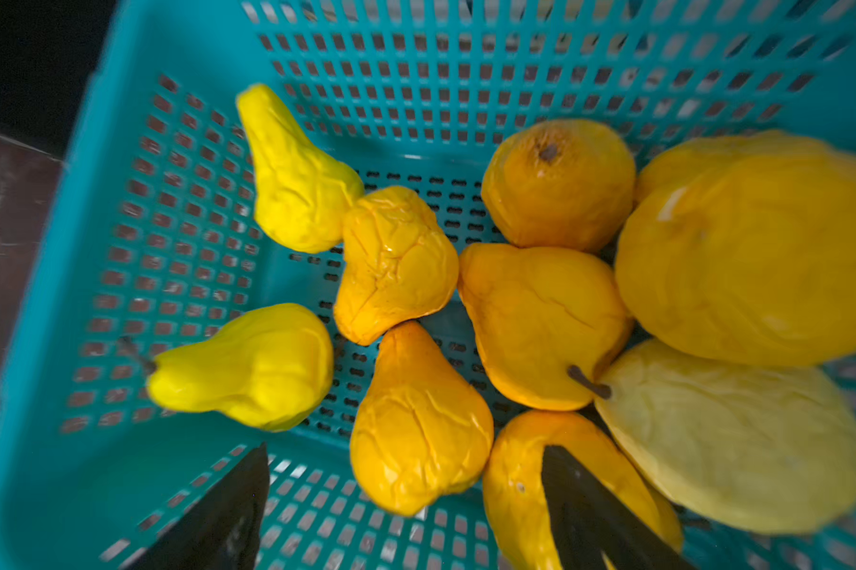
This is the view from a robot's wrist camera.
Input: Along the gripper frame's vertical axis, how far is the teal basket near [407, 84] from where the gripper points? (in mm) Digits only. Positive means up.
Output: 99
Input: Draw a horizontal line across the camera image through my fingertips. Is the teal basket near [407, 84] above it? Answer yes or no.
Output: Yes.
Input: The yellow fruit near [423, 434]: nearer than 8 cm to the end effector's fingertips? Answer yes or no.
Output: Yes.
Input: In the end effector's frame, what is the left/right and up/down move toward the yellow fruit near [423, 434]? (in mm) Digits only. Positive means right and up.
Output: (7, -27)
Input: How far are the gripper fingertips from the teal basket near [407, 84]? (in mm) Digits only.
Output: 168
